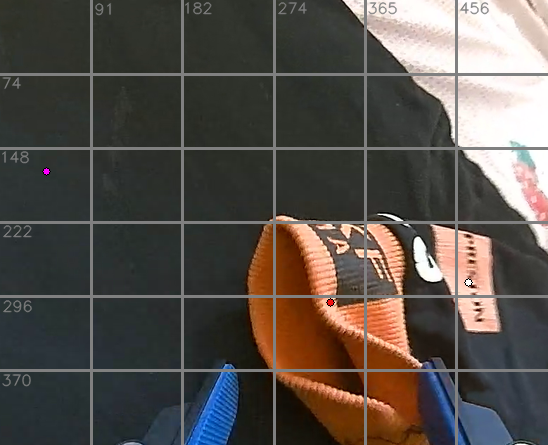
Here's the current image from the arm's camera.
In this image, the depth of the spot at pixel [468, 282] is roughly 18 centimetres.
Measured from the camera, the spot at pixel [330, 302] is 11 centimetres away.
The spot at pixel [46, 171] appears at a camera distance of 11 centimetres.
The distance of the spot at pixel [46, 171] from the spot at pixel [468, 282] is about 17 centimetres.
